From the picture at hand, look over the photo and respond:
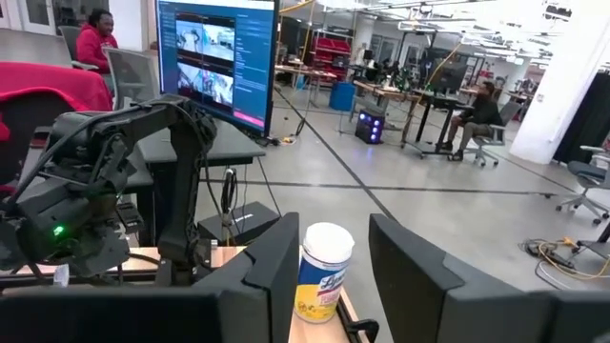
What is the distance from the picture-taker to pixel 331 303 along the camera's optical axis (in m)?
0.701

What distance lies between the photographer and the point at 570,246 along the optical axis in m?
2.970

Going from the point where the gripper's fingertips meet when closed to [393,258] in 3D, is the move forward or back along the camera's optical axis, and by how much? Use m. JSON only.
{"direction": "back", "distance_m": 0.028}

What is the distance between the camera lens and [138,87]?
8.393 ft

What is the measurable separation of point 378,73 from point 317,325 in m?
5.782

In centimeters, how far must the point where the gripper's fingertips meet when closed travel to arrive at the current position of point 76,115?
40.5

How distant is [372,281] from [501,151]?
5.087 m

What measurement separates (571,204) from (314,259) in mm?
4796

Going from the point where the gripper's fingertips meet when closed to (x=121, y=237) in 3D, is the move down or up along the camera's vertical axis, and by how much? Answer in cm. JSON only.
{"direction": "down", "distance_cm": 7.8}

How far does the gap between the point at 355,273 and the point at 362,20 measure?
512.6 cm

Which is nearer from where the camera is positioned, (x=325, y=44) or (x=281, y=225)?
(x=281, y=225)

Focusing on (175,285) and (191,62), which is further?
(191,62)

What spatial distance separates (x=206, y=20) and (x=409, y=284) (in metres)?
1.234

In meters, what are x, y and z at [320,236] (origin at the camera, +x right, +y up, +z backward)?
(0.035, -0.141, -0.677)

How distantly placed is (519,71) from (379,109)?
2.544 meters

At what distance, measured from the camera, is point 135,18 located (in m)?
5.104

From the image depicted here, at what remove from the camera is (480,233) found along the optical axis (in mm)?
3061

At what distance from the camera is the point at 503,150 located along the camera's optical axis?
19.729 feet

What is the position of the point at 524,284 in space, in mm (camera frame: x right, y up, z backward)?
(1753, -892, -2436)

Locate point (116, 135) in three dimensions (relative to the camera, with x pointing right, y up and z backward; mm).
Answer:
(-231, 45, -377)

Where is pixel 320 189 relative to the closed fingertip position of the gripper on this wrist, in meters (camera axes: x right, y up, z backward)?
(0.164, -0.165, -3.324)

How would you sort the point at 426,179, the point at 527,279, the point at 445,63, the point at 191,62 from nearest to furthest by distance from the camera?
1. the point at 191,62
2. the point at 527,279
3. the point at 426,179
4. the point at 445,63

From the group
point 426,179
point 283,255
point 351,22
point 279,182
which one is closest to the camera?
point 283,255

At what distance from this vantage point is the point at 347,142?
5.131m

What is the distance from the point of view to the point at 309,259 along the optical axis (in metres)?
0.660

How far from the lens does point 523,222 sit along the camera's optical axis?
11.338ft

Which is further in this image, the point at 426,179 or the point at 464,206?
the point at 426,179
